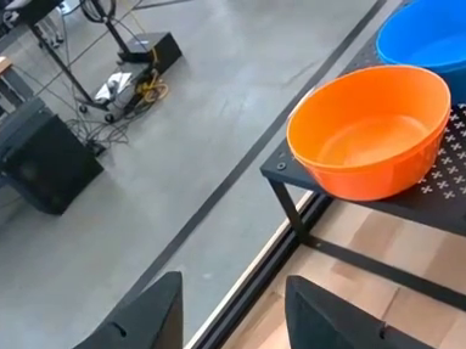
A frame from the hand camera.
[request] What distance separates the orange mini bowl from the camera?
[reply] approximately 35 cm
[request] Tell me how wide the orange mini bowl is.
[reply] approximately 11 cm
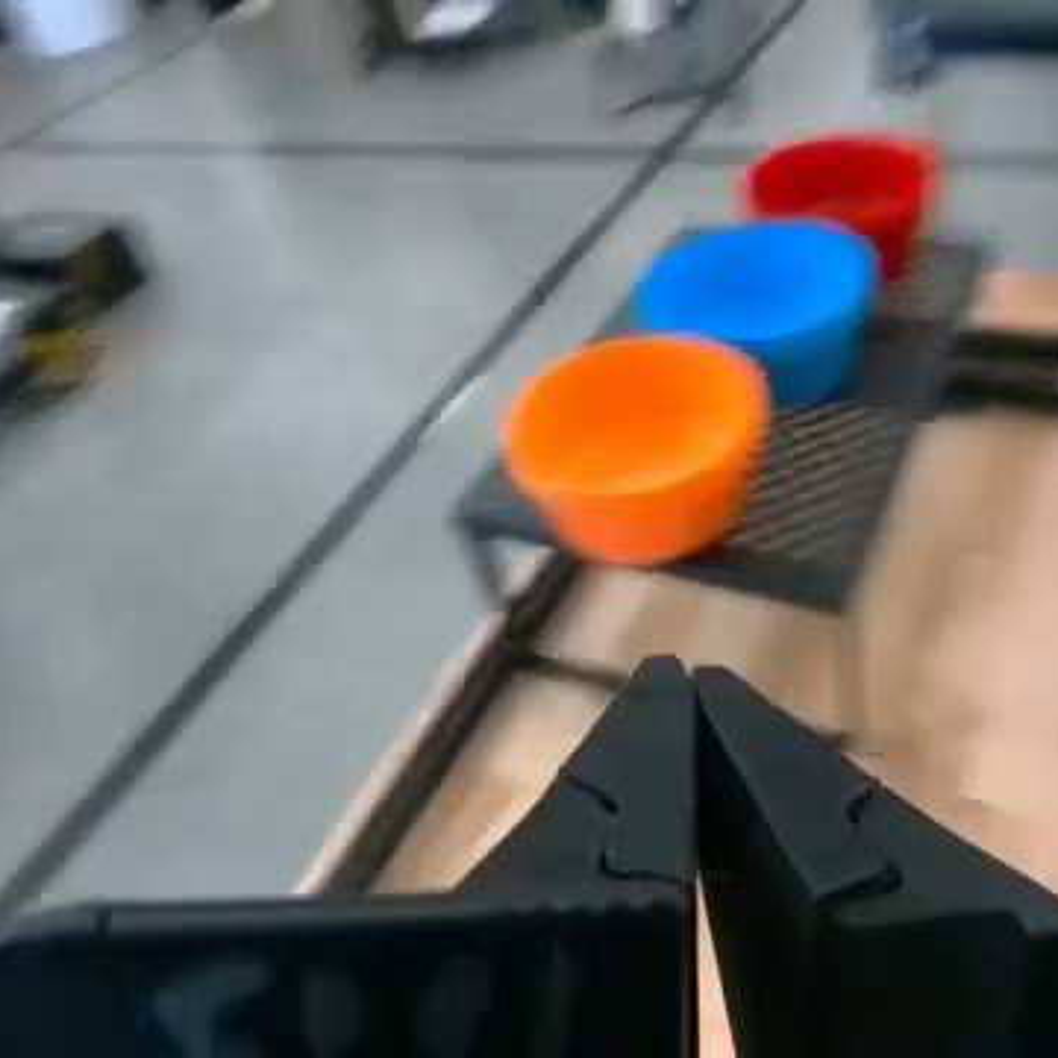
[request] What distance separates the blue mini bowl @ (765, 289) from the camera?
[reply] approximately 56 cm
[request] Tell me how wide the orange bowl @ (642, 415) is.
[reply] approximately 12 cm
